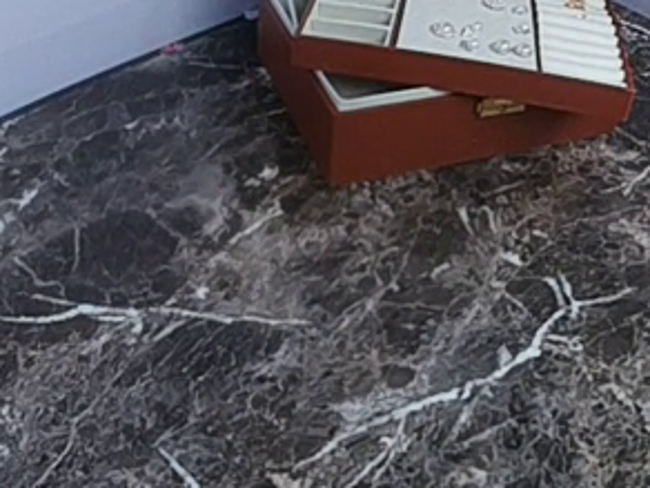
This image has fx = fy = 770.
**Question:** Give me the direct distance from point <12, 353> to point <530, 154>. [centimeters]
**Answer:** 36.2

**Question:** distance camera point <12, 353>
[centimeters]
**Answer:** 38.0

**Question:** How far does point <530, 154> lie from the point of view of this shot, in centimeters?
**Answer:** 52.2

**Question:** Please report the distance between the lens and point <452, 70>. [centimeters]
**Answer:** 44.8

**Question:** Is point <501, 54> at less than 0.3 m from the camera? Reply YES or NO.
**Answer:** NO

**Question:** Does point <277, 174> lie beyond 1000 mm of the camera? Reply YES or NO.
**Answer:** NO

